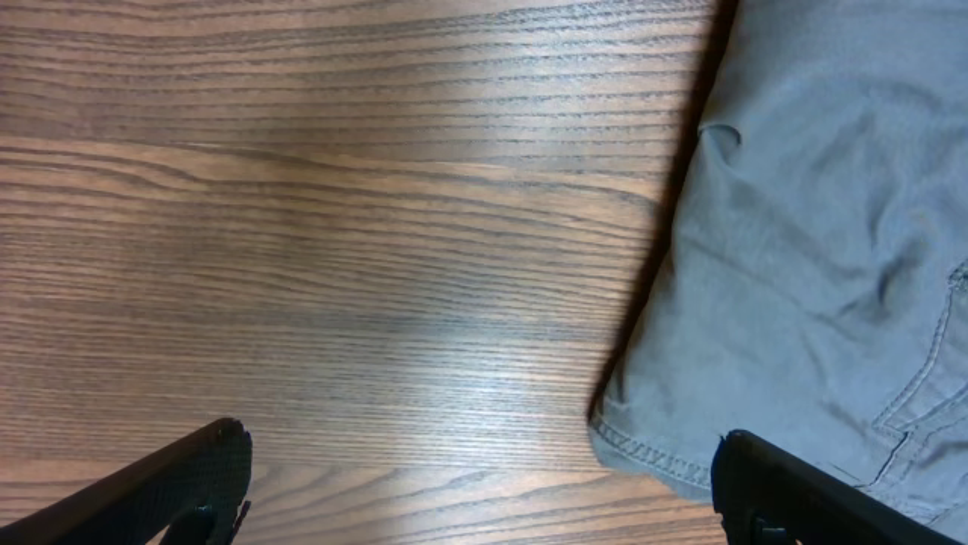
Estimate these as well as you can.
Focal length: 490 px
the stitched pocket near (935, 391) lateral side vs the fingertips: right
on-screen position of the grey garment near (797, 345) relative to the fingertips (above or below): above
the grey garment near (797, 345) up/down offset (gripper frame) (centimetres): down 6.2
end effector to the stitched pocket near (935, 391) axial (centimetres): 12.9
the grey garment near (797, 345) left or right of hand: right
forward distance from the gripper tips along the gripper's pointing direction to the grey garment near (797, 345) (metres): 0.125
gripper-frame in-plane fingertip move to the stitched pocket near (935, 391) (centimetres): right 23.3, down 9.3
